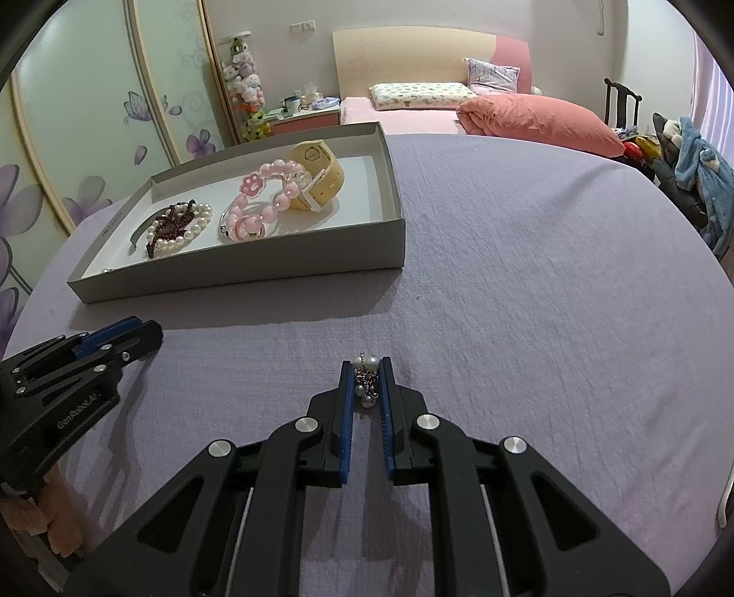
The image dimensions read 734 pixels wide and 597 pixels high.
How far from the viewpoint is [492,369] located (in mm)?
123

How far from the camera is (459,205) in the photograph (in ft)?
0.69

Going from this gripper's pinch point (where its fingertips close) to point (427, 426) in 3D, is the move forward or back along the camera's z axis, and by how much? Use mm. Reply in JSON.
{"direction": "back", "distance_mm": 52}

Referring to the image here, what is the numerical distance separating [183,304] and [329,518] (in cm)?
16.3

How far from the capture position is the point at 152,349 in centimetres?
14.1

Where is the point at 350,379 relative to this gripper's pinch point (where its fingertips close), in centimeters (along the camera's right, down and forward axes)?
(-0.7, -0.5, -2.3)

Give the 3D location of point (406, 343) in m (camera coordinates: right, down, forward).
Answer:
(0.020, 0.022, 0.138)

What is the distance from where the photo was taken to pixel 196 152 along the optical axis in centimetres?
134.3

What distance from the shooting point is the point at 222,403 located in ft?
0.41

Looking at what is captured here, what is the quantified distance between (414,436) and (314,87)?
7.091 ft

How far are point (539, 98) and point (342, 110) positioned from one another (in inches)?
46.59

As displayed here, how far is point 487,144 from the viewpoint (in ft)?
0.98

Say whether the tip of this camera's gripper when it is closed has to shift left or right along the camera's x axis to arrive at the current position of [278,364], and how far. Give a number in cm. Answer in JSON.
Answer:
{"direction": "left", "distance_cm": 4.6}

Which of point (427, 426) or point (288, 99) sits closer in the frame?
point (427, 426)

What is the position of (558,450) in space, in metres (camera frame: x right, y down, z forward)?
(0.086, 0.068, 0.092)

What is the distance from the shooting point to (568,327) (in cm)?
13.1

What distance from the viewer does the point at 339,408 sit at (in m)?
0.09

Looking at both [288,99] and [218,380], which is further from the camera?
[288,99]

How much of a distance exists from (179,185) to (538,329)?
0.42m

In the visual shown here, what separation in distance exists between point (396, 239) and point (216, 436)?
13.8cm

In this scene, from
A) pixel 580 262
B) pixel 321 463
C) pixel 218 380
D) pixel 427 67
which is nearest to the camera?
pixel 321 463

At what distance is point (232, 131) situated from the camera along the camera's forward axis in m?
1.77

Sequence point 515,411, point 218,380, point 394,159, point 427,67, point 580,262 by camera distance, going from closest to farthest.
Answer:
point 515,411 → point 218,380 → point 580,262 → point 394,159 → point 427,67

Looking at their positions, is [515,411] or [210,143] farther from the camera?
[210,143]

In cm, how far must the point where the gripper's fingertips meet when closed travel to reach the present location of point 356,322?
3.2

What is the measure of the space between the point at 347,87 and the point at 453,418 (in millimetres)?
2146

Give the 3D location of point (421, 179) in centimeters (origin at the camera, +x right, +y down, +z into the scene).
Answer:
(5.1, -10.9, 24.2)
